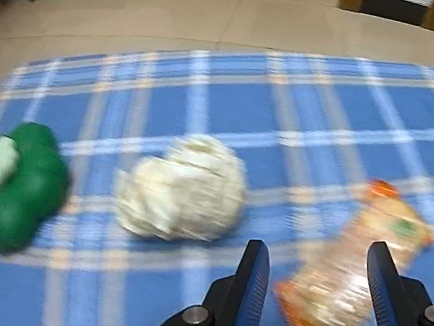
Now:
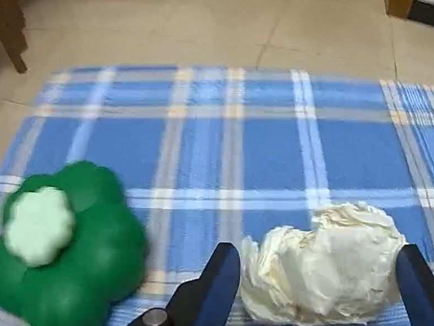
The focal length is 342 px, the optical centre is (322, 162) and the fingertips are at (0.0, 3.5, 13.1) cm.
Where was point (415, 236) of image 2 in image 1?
[270, 168]
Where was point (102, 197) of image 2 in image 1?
[39, 142]
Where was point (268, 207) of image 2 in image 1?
[159, 148]
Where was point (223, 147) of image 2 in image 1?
[133, 108]
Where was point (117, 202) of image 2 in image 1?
[49, 146]
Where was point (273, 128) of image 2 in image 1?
[172, 93]
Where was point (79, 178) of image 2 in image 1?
[25, 133]
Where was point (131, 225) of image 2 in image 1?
[58, 162]
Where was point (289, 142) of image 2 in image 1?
[183, 102]
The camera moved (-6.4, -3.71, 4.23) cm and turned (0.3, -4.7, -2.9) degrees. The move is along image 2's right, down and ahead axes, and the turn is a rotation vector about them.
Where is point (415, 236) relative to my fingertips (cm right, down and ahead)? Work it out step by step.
Match in image 1: (270, 168)
Lens distortion: small
Corrected for the turn = (270, 168) rotated by (-0.3, 4.7, 2.9) degrees = (298, 168)
Disparity in x = 298 - 415 = -117 px
Pixels from centre = 298 - 322 = -24 px
Depth = (focal length · move right - pixels from centre · move ahead) / disparity = (342 · (-6.4) - (-24) · 4.23) / (-117) = (-2188.8 - (-101.52)) / (-117) = -2087.28 / (-117) = 17.8 cm
Right of the camera ≈ 5.1 cm
Down from the camera ≈ 4.0 cm
From the fingertips = (right, down, depth) - fingertips = (5.1, 4.0, 17.8) - (0.0, 3.5, 13.1) = (5.1, 0.5, 4.7) cm
Would the fingertips close on that exact spot? no
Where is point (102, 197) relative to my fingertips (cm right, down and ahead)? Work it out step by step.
Match in image 1: (39, 142)
Lens distortion: too large to triangulate
Depth by eye ≈ 13.7 cm
Right of the camera ≈ -10.4 cm
Down from the camera ≈ 1.6 cm
From the fingertips = (right, down, depth) - fingertips = (-10.4, 1.6, 13.7) - (0.0, 3.5, 13.1) = (-10.4, -1.9, 0.6) cm
Would the fingertips close on that exact spot? no
